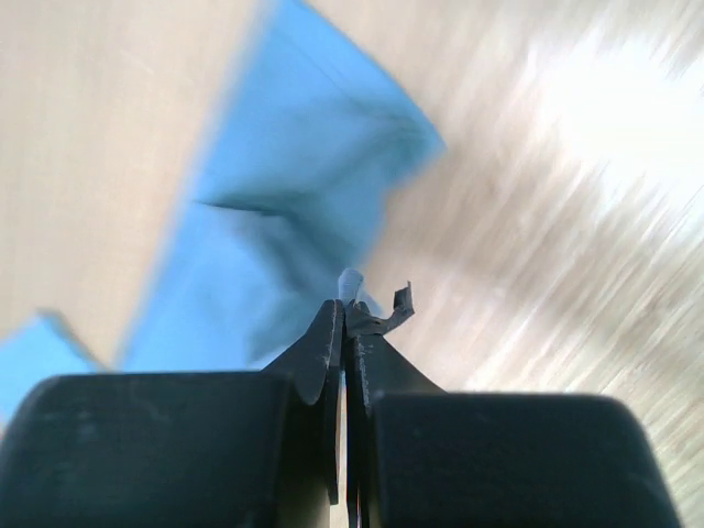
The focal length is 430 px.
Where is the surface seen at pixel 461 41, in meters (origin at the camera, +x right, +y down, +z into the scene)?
(0.059, -0.122, 0.236)

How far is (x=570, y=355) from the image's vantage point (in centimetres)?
26.2

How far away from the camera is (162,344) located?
14.87 inches

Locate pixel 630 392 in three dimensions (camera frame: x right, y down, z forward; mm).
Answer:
(167, 77, 256)

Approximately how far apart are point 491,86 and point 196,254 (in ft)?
0.792

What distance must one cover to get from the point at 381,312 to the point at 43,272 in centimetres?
33.7

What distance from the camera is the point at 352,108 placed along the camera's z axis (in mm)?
267

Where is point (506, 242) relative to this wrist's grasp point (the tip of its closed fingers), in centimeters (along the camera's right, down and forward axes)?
(9.4, -3.0, 10.7)

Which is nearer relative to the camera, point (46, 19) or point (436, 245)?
point (436, 245)

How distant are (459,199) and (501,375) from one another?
11.9 cm

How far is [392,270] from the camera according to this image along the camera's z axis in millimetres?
286

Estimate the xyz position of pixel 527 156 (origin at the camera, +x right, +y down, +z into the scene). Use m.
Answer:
(0.097, -0.060, 0.240)

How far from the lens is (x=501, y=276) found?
263 millimetres

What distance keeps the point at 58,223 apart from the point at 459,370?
1.205 ft

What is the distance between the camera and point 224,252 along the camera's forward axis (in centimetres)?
32.7

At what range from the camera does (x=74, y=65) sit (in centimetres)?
33.4

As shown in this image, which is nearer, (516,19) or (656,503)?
(656,503)

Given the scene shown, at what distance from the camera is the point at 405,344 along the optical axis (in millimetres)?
298

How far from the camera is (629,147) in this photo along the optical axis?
0.731 feet

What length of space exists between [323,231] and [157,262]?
0.511 ft

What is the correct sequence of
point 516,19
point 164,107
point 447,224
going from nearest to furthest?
point 516,19 < point 447,224 < point 164,107

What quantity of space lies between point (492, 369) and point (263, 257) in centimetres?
17.7

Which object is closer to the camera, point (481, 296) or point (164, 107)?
point (481, 296)

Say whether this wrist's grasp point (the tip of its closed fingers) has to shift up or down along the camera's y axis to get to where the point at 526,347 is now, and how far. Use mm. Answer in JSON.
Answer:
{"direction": "down", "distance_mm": 35}

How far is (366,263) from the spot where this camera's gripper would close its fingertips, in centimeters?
14.3

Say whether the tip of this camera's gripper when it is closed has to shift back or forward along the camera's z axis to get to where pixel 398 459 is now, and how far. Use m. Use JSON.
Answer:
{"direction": "back", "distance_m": 0.117}

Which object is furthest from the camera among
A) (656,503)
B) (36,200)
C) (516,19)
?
(36,200)
